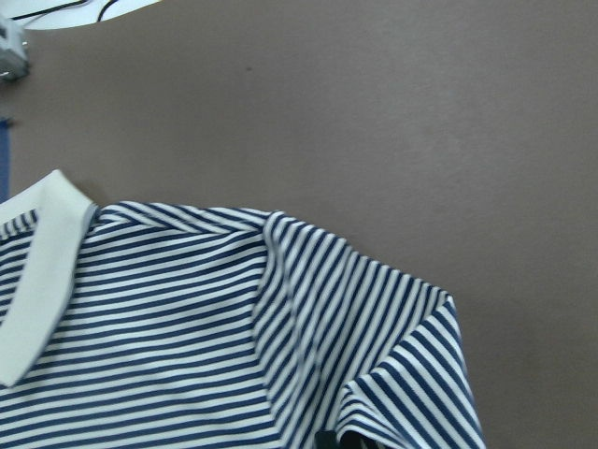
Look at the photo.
How far into the scene is the spot at (x=72, y=297), counting from the camera in centimeters?
Roughly 25.7 cm.
For this image, determine the depth of the spot at (x=405, y=96). In centimeters, please.
Roughly 24.7 cm.
Of the spot at (x=504, y=268) and the spot at (x=86, y=290), which has the smaller depth?
The spot at (x=504, y=268).
Which has the larger depth value, the spot at (x=4, y=44) or the spot at (x=173, y=319)?
The spot at (x=4, y=44).
Calculate the distance from the spot at (x=4, y=44) to the spot at (x=72, y=297). In centimeters, please.
Roughly 18.0 cm.
